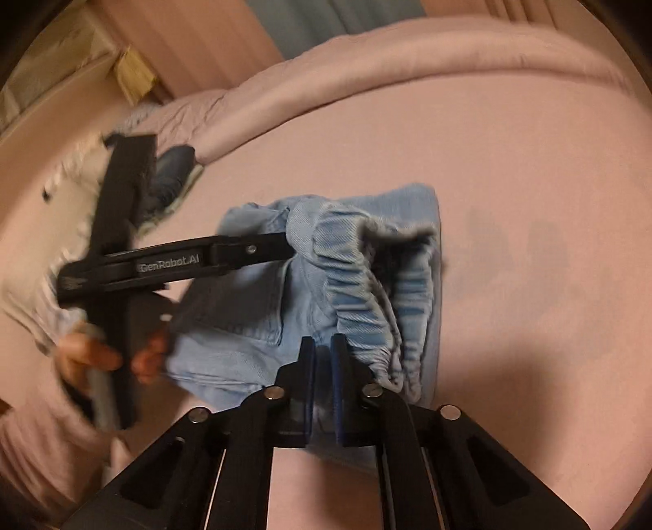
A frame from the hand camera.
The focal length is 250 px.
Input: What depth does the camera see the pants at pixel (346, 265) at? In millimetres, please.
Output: Depth: 104 millimetres.
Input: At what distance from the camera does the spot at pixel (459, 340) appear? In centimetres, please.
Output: 10.8 centimetres, roughly.
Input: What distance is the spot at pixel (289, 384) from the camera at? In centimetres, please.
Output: Roughly 8.5 centimetres from the viewpoint.
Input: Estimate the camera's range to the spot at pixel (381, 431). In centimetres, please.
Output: Its depth is about 6.0 centimetres.
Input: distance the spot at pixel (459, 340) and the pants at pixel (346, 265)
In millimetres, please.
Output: About 67 millimetres.
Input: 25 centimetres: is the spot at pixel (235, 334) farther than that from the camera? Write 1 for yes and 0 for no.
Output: 0
